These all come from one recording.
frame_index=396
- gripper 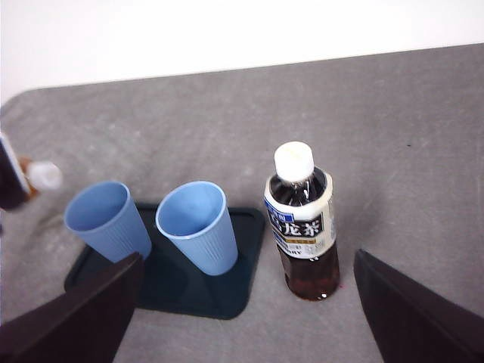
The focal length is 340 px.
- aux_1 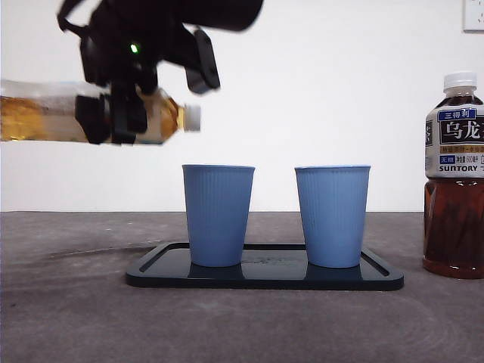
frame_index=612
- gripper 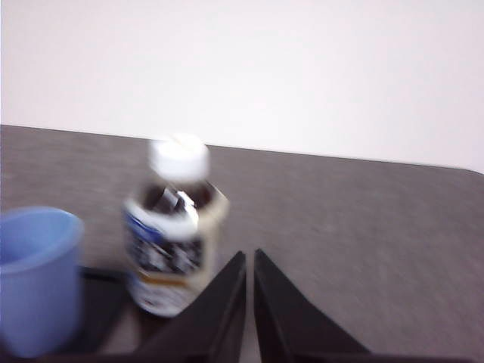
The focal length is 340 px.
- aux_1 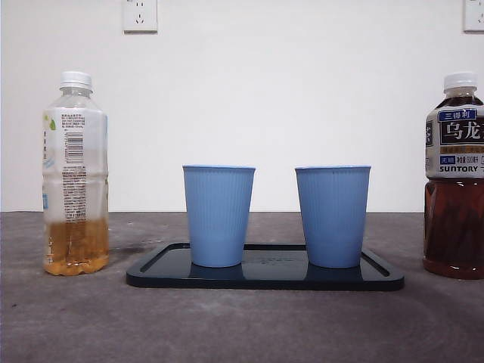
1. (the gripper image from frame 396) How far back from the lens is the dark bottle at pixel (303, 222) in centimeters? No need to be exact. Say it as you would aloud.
twenty-nine centimetres
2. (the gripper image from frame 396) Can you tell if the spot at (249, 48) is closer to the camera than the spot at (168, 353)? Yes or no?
no
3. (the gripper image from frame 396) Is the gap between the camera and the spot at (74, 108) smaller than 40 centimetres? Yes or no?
no
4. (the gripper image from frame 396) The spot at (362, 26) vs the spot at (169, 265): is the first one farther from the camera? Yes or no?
yes
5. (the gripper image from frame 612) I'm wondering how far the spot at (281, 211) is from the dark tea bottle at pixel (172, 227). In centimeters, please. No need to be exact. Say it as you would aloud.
thirty-five centimetres
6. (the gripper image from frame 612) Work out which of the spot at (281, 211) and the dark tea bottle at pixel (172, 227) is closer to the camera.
the dark tea bottle at pixel (172, 227)
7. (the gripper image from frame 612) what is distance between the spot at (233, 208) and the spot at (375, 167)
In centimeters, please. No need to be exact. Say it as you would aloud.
thirty-four centimetres
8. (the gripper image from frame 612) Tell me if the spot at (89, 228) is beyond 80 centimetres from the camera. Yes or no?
no
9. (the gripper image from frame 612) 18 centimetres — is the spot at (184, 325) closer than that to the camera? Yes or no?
yes
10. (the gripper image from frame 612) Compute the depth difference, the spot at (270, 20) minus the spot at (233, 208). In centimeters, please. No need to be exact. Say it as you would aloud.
eleven centimetres
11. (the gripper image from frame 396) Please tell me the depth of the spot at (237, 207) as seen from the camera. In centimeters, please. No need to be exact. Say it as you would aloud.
fifty-two centimetres
